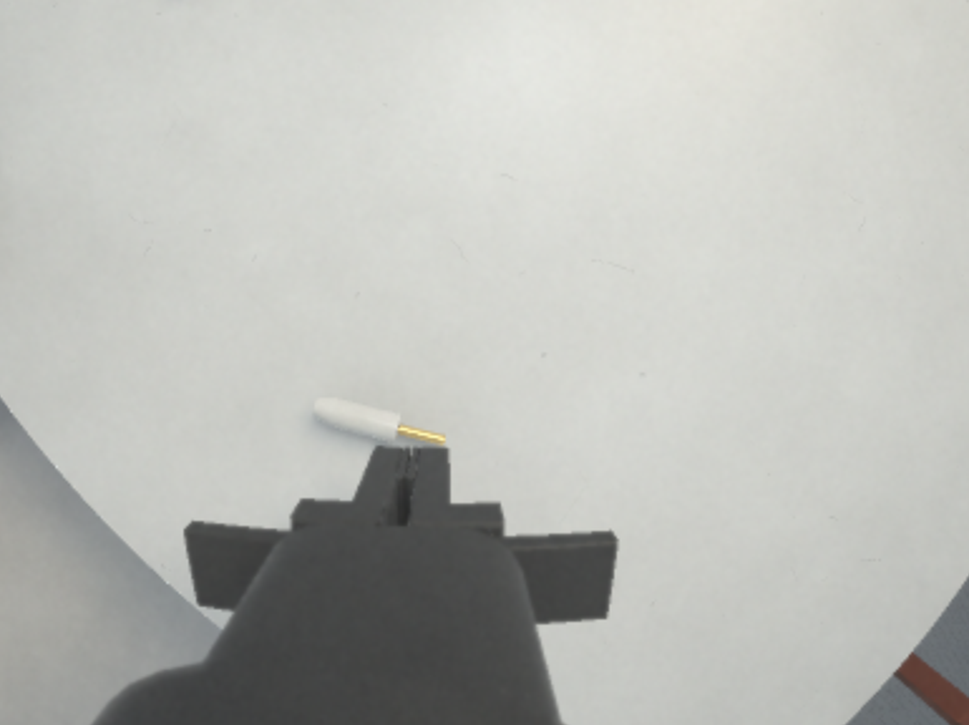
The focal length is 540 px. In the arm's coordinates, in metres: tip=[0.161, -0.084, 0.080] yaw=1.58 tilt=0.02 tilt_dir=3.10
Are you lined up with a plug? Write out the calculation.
Plug: at (368, 421)
Going straight down, the gripper lands at: (417, 447)
Error right in the image ≈ -0.017 m
Error up in the image ≈ 0.012 m
Image right, in the arm's axes = (cos(yaw), sin(yaw)) = (cos(1.58), sin(1.58)) = (-0.009, 1.000)
Image up, in the arm's axes = (-sin(yaw), cos(yaw)) = (-1.000, -0.009)
Move = error right * image right + error up * image up = -0.017 * (-0.009, 1.000) + 0.012 * (-1.000, -0.009) = (-0.012, -0.017) m
Goal = tip + move = (0.161, -0.084) + (-0.012, -0.017) = (0.149, -0.101) m
Distance to move = sqrt((-0.012)^2 + (-0.017)^2) = 0.021 m
Lined up (within 0.02 m)? 0.021 >= 0.02, so no
